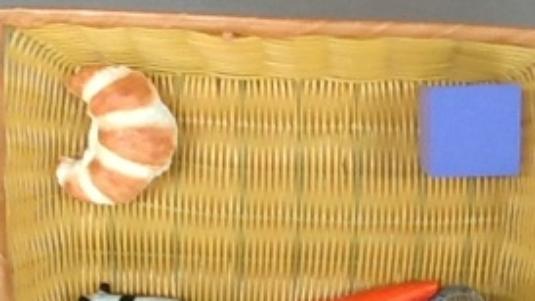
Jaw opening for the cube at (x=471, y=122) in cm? 6.6
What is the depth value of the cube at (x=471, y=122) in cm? 50.2
